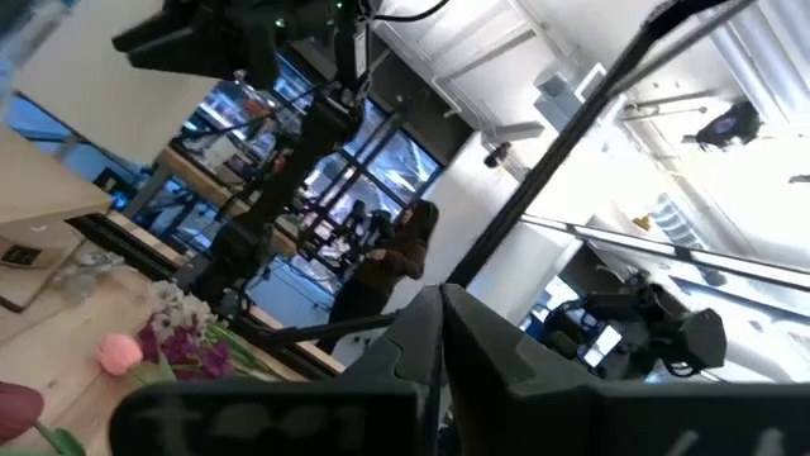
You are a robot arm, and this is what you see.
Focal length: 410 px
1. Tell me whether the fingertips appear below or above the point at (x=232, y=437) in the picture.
In the picture, the fingertips are above the point at (x=232, y=437).
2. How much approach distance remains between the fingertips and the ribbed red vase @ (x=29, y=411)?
Roughly 14.1 centimeters ahead of the tips.
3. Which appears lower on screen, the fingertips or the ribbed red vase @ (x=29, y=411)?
In the 2D image, the ribbed red vase @ (x=29, y=411) appears lower than the fingertips.
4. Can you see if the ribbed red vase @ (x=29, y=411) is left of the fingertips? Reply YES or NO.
YES
